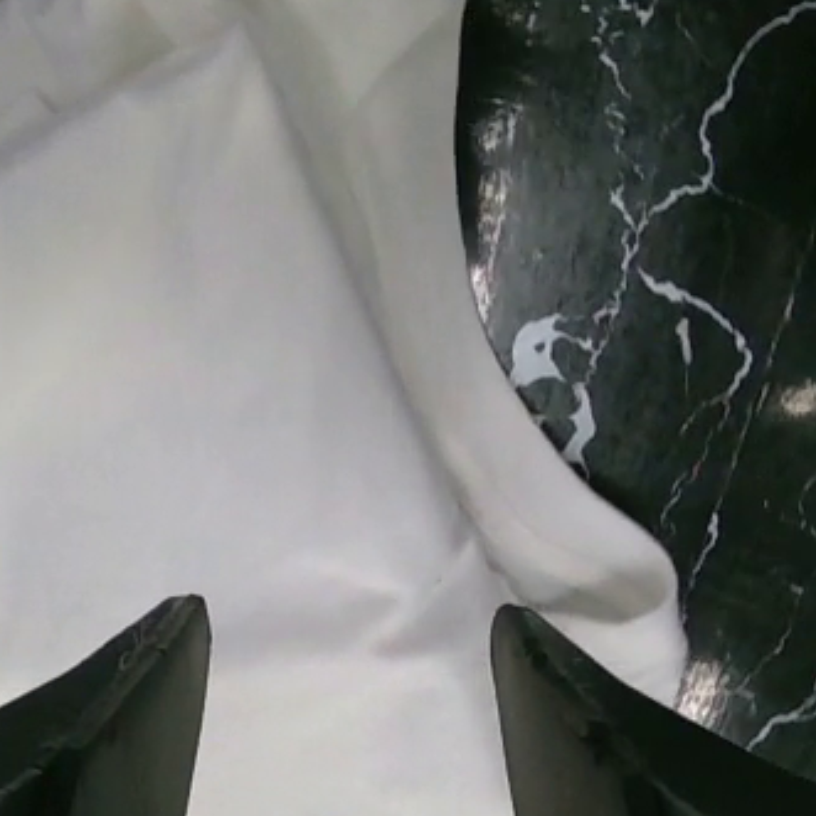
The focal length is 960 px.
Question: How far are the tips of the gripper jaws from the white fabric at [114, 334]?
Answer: roughly 9.0 centimetres

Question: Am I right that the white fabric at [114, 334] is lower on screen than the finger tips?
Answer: no

